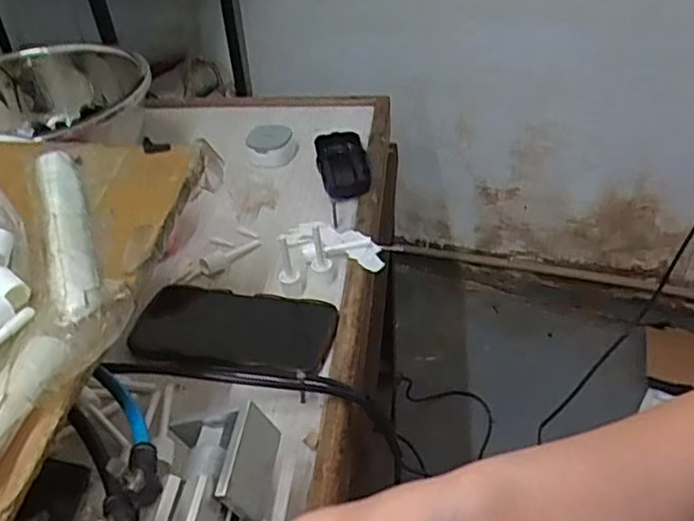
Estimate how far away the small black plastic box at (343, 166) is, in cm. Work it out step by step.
Edges: (342, 131), (342, 201)
Physical size ≈ 7.8 cm
Apparent size = 201 - 131 = 70 px
Focal length ≈ 650 px
Depth = focal length * physical size / apparent size = 650 * 7.8 / 70 = 72.4 cm
